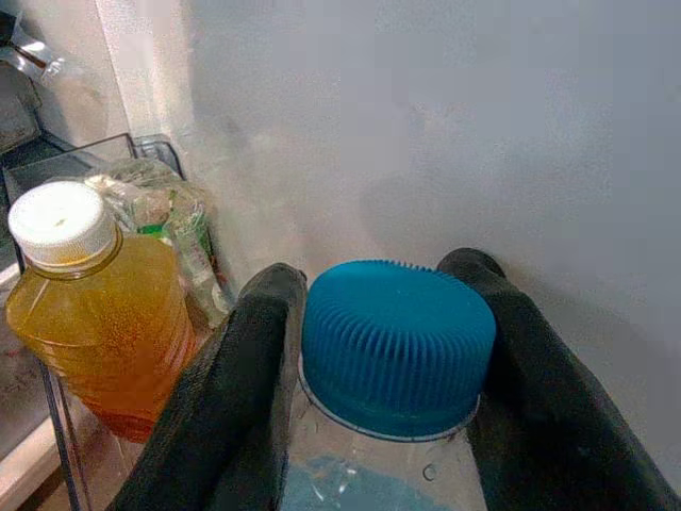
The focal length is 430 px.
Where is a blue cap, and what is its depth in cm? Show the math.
Position in the image: (398, 335)
Edges: (303, 334), (486, 367)
Apparent size = √((486 − 303)² + (367 − 334)²) = 186 px
Real size ≈ 2.9 cm
Depth = focal length × real size / apparent size = 430 × 2.9 / 186 = 6.7 cm
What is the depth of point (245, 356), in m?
0.062
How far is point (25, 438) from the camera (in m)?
0.510
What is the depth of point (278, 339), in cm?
6.6
